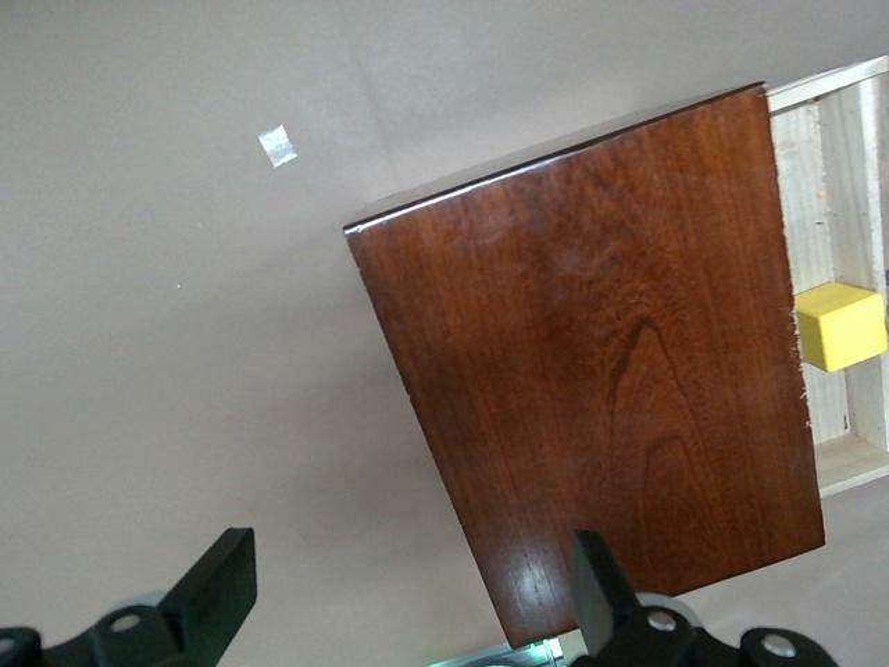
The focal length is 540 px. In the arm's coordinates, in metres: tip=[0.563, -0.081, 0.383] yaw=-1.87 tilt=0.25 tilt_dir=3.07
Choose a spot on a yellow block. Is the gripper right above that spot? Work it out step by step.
Yellow block: pixel (841, 316)
Going straight down, the gripper lands at: (414, 347)
Error right in the picture ≈ 0.313 m
Error up in the picture ≈ -0.004 m
Picture right, in the arm's axes = (cos(yaw), sin(yaw)) = (cos(-1.87), sin(-1.87)) = (-0.295, -0.956)
Picture up, in the arm's axes = (-sin(yaw), cos(yaw)) = (0.956, -0.295)
Move = error right × picture right + error up × picture up = 0.313 × (-0.295, -0.956) + (-0.004) × (0.956, -0.295) = (-0.096, -0.298) m
Target = tip + move = (0.563, -0.081) + (-0.096, -0.298) = (0.467, -0.379) m
Length of the move = √((-0.096)² + (-0.298)²) = 0.313 m
Lined up (within 0.02 m)? 0.313 ≥ 0.02, so no
